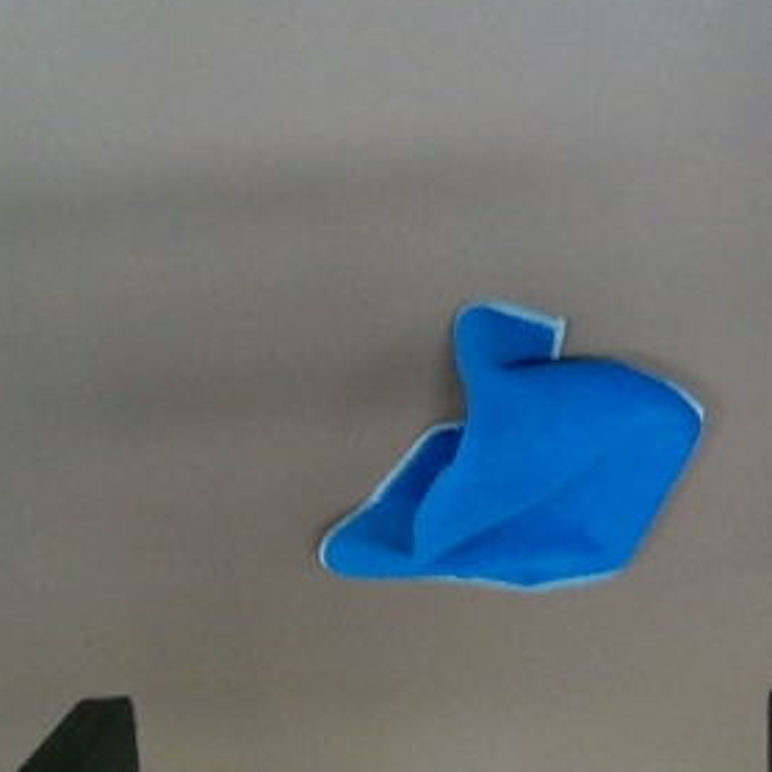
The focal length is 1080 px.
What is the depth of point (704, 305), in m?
0.596
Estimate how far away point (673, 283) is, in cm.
59.3
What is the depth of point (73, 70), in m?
0.572
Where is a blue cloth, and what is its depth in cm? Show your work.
Pixel: (538, 493)
Edges: (427, 434), (633, 554)
Size in pixels = sqrt((633 - 427)**2 + (554 - 434)**2) = 238 px
True size ~ 14.0 cm
Distance from the camera = focal length * true size / size in pixels = 1080 * 14.0 / 238 = 63.5 cm
